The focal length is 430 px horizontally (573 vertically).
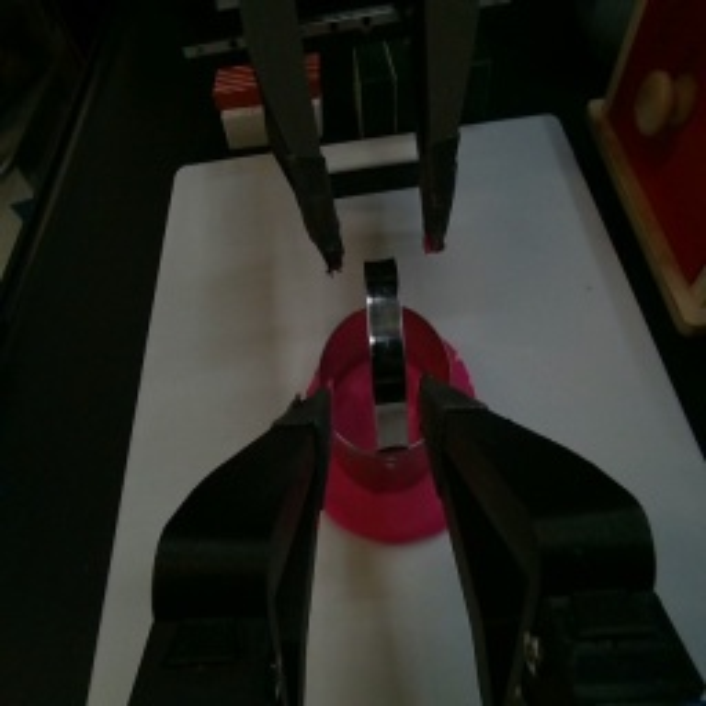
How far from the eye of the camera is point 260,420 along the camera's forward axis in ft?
0.711

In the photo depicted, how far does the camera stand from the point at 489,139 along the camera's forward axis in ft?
0.986

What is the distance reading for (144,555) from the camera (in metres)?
0.190

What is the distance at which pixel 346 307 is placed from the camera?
24.4 cm

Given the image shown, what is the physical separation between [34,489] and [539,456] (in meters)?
0.230

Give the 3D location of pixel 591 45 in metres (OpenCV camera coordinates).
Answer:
(0.182, -0.176, 0.326)

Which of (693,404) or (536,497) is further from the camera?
(693,404)

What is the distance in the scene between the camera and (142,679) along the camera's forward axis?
6.5 cm

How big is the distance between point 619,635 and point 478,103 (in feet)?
0.982

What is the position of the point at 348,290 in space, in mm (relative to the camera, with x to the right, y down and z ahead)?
(-2, -27, 250)

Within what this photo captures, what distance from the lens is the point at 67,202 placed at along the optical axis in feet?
0.983

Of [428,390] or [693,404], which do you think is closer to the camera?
[428,390]

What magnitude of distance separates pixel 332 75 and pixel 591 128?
194 millimetres

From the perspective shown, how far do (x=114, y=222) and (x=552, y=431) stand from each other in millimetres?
285

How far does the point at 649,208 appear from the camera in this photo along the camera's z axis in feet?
0.798

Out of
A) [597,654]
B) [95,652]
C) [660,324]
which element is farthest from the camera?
[660,324]

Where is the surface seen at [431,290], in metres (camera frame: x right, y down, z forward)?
(0.045, -0.026, 0.246)

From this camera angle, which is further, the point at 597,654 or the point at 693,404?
the point at 693,404

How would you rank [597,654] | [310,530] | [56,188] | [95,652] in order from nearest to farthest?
[597,654] < [310,530] < [95,652] < [56,188]

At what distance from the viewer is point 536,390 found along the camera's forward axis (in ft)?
0.706

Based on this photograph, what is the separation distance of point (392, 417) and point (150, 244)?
0.647ft

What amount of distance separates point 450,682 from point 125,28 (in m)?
0.471

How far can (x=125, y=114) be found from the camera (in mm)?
341
